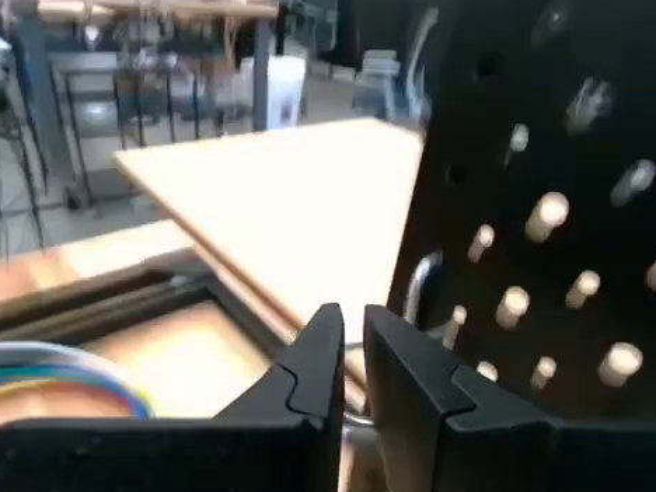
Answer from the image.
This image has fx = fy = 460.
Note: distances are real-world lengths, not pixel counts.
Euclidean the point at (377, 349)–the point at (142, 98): 262.6 centimeters
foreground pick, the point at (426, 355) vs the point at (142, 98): the point at (426, 355)
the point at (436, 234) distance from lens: 13.7 centimeters
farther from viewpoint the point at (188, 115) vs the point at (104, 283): the point at (188, 115)
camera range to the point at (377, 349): 9.2 centimeters
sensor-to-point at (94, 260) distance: 51.8 centimeters
